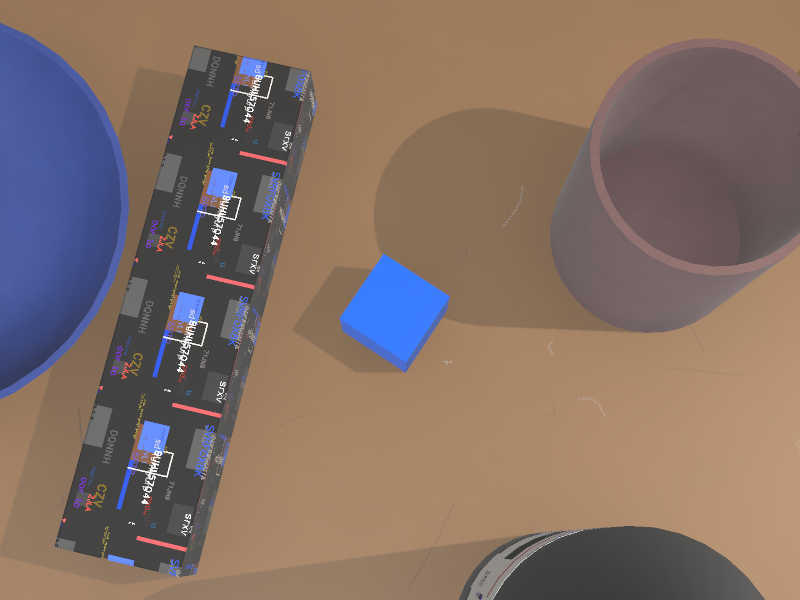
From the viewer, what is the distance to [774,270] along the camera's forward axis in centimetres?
52.6

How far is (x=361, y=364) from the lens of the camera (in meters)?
0.519

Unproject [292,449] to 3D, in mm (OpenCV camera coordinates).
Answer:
(-43, 60, 513)

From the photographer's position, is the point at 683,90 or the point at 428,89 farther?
the point at 428,89

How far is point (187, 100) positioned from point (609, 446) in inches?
8.51

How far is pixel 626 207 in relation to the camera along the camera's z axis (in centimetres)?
52.7

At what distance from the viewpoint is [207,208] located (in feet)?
1.606

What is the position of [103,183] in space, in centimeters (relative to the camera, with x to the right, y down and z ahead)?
(-11.8, -4.6, 50.8)

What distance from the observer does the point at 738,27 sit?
0.546 metres

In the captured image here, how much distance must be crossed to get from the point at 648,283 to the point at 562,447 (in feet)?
0.326

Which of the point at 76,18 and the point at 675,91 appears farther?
the point at 76,18

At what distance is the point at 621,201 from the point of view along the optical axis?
0.527 m

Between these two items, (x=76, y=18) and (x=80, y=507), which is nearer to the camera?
(x=80, y=507)

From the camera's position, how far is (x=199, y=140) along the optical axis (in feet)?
1.622

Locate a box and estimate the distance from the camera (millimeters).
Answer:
(190,315), 482 millimeters

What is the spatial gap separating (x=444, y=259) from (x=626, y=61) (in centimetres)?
11.6

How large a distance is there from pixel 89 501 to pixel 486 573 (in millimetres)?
149

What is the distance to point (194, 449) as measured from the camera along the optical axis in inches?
18.59
